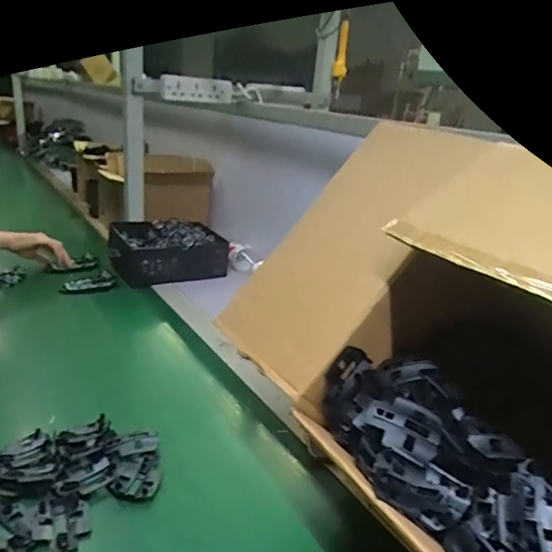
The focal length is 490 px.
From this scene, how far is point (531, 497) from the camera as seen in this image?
1.267ft

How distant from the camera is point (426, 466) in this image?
0.42m

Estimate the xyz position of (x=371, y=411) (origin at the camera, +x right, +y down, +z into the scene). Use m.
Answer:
(0.086, 0.122, 0.441)

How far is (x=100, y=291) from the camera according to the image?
3.327 ft

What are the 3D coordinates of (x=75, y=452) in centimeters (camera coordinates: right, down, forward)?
(-23.5, 20.7, 57.4)

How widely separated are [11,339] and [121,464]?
0.44 m

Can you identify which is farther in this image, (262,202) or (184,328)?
(262,202)

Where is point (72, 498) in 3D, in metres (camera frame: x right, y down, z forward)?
(-0.216, 0.236, 0.519)

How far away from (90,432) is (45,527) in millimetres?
137

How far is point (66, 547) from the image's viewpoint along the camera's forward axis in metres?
0.46

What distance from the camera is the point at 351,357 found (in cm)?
49.6

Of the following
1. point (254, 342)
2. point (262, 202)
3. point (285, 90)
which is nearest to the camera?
point (254, 342)

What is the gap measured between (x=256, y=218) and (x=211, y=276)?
327 mm

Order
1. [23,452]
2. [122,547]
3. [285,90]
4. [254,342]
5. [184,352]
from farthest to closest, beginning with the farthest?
[285,90] → [184,352] → [254,342] → [23,452] → [122,547]

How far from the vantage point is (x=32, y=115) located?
2015 millimetres

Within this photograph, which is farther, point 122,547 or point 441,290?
point 441,290

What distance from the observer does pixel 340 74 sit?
1290mm

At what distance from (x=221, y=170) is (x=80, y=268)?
0.42 m

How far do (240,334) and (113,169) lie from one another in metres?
0.76

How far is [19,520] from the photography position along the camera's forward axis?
49.0cm

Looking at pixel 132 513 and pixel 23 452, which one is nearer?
pixel 132 513

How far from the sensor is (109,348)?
1000 millimetres
